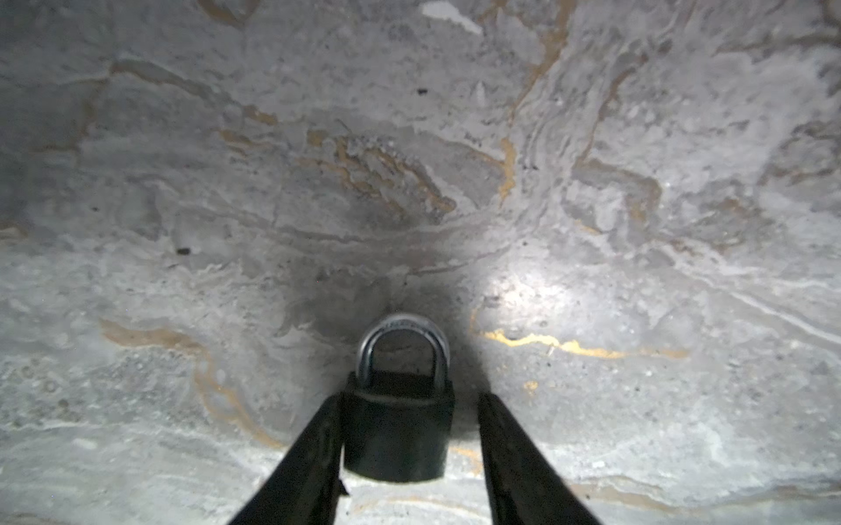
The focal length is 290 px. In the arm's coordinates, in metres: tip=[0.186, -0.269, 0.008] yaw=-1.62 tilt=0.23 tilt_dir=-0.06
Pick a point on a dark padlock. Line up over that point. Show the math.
Dark padlock: at (395, 431)
Where the gripper would land: (410, 415)
Error right in the image ≈ -0.004 m
Error up in the image ≈ 0.006 m (measured in the arm's xy plane; from this camera angle, the point appears below the landing spot)
Image right, in the arm's axes = (cos(yaw), sin(yaw)) = (cos(-1.62), sin(-1.62)) = (-0.049, -0.999)
Image up, in the arm's axes = (-sin(yaw), cos(yaw)) = (0.999, -0.049)
Move = error right × image right + error up × image up = -0.004 × (-0.049, -0.999) + 0.006 × (0.999, -0.049) = (0.006, 0.004) m
Target = tip + move = (0.186, -0.269) + (0.006, 0.004) = (0.192, -0.265) m
Length of the move = √(0.006² + 0.004²) = 0.007 m
Lined up to begin with (within 0.02 m)? 0.007 < 0.02, so yes
